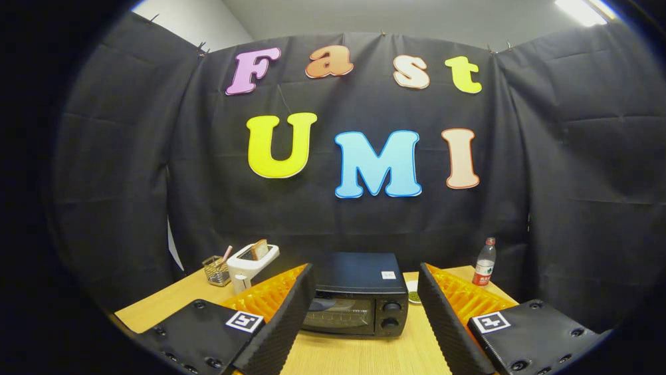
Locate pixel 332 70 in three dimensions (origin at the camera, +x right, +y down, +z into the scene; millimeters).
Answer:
(-31, -655, 927)

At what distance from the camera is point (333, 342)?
1.187 ft

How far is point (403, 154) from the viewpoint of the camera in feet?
2.809

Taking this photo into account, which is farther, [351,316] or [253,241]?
[253,241]

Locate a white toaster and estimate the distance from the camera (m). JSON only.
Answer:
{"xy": [251, 262], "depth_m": 0.548}

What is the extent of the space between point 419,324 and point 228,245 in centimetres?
87.9

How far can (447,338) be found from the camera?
0.219ft

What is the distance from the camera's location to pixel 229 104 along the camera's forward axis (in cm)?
95.4

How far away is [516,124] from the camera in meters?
0.732

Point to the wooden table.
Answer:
[354,368]

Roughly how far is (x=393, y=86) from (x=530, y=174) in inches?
31.05

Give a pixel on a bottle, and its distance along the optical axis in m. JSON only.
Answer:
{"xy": [485, 262], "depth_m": 0.477}

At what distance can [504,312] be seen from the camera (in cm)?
5.5

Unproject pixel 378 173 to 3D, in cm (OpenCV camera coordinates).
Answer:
(18.3, -6.3, 86.6)

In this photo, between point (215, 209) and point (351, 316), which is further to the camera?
point (215, 209)

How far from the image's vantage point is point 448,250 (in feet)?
2.693

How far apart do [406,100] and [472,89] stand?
1.249ft

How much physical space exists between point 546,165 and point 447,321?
0.977 meters

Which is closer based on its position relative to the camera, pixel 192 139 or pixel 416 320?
pixel 416 320

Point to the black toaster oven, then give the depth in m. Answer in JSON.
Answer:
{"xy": [357, 295], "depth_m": 0.364}

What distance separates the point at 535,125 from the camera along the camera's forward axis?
0.621m
